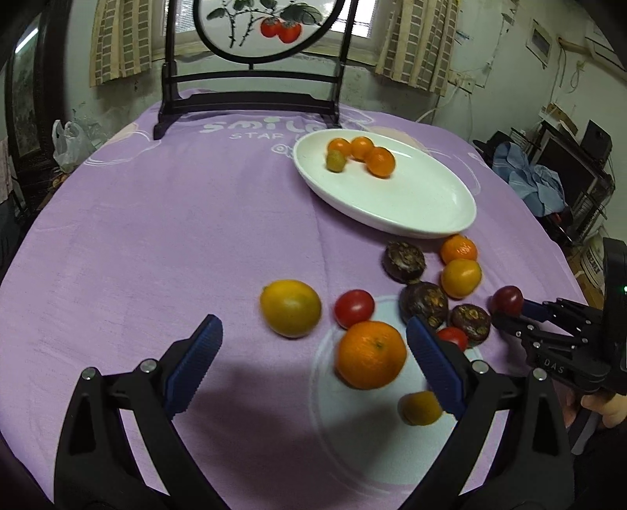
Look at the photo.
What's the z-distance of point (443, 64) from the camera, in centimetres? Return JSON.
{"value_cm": 67.6}
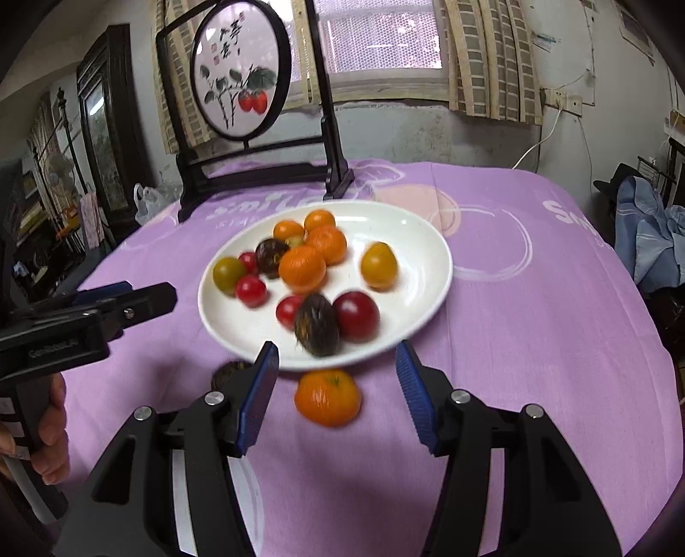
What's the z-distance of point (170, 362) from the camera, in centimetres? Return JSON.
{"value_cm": 21.4}
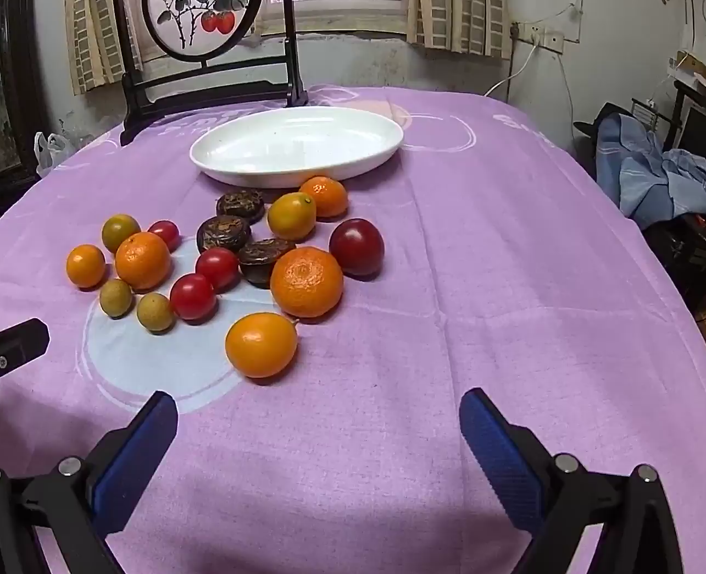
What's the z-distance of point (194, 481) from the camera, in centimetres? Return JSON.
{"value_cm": 13.3}
